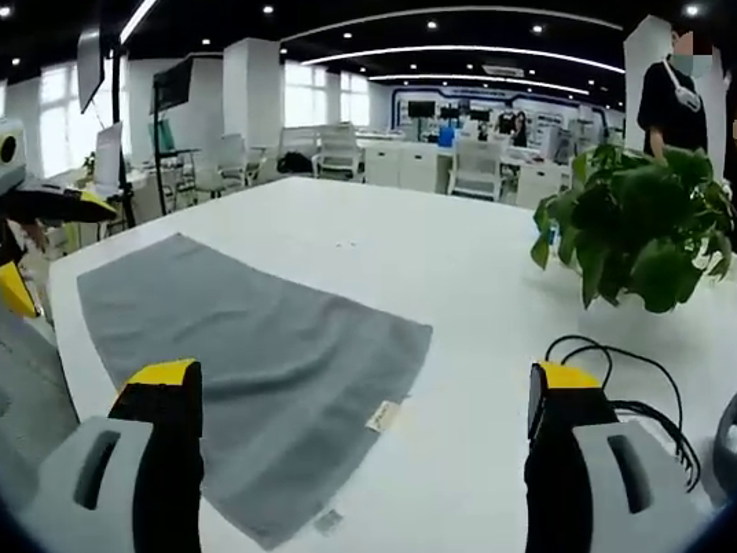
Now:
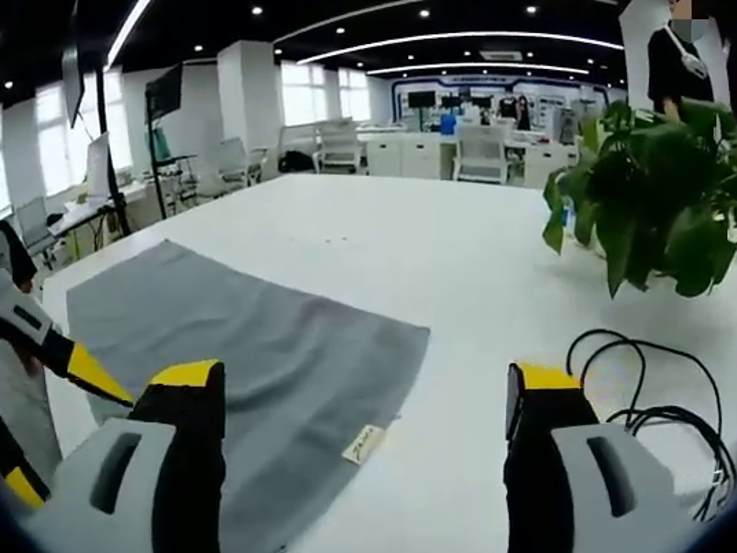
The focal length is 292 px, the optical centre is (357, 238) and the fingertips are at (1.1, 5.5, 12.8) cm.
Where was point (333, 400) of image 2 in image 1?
[355, 382]
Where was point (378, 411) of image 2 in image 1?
[392, 392]
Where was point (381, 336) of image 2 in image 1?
[391, 331]
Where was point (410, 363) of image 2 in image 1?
[416, 354]
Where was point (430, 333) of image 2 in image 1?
[432, 330]
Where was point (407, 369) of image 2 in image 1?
[414, 358]
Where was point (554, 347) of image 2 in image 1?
[536, 347]
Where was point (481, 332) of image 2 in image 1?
[475, 331]
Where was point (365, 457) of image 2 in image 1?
[384, 426]
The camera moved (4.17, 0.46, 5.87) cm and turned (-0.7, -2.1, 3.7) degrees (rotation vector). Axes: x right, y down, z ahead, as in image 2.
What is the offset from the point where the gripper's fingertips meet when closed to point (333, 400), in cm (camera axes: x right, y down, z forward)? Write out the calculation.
Match in image 1: (355, 382)
Lens distortion: too large to triangulate
Depth ≈ 24.7 cm
Right of the camera ≈ -2.3 cm
Down from the camera ≈ 15.5 cm
From the fingertips = (right, down, depth) - fingertips = (-2.3, 15.5, 24.7) - (1.1, 5.5, 12.8) = (-3.4, 10.0, 11.9) cm
Between the fingers? no
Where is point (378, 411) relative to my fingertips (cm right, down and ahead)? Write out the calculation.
Match in image 1: (392, 392)
Lens distortion: too large to triangulate
Depth ≈ 23.1 cm
Right of the camera ≈ 1.9 cm
Down from the camera ≈ 15.8 cm
From the fingertips = (right, down, depth) - fingertips = (1.9, 15.8, 23.1) - (1.1, 5.5, 12.8) = (0.8, 10.3, 10.3) cm
Between the fingers? no
